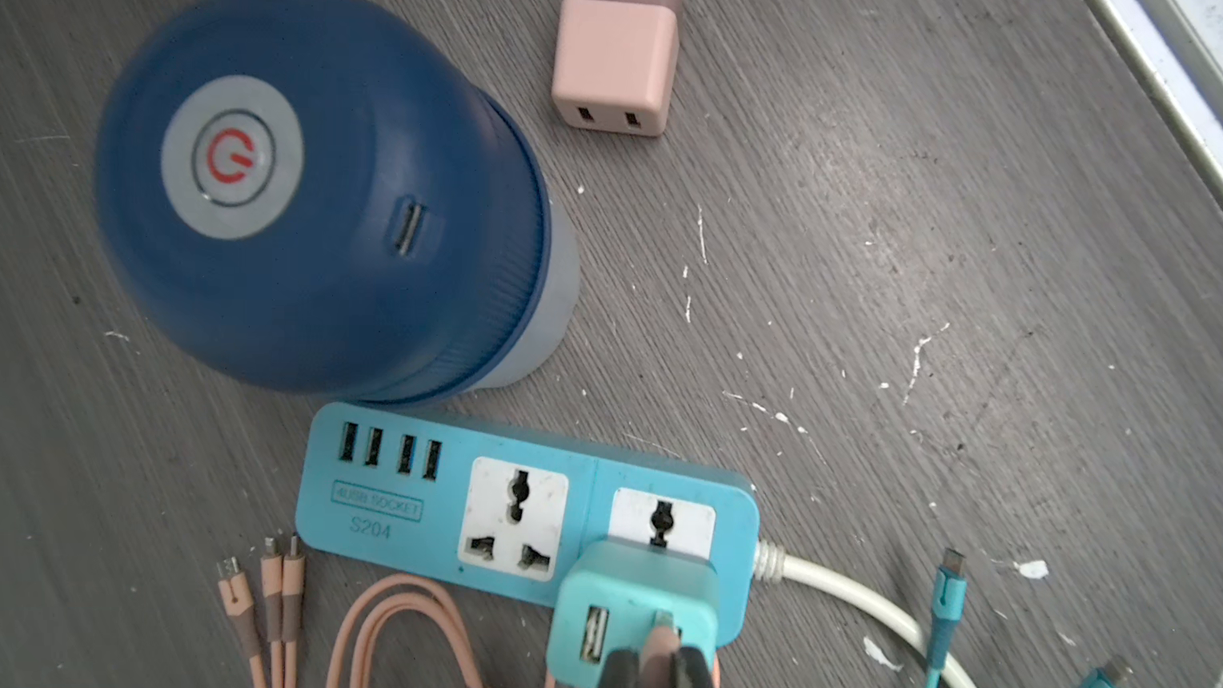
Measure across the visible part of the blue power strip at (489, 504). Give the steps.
Physical span ≈ 15.3 cm
Opposite edges: (305, 463), (752, 564)
Span in the image = sqrt((752 - 305)^2 + (564 - 463)^2) = 458 px
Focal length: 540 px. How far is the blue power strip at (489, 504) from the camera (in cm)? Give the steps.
Depth = focal length * physical span / span in the image = 540 * 15.3 / 458 = 18.0 cm
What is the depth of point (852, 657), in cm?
19.2
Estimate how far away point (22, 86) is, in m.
0.242
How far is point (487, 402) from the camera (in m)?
0.211
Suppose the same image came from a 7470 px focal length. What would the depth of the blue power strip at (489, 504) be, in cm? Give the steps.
Depth = focal length * physical span / span in the image = 7470 * 15.3 / 458 = 249.5 cm
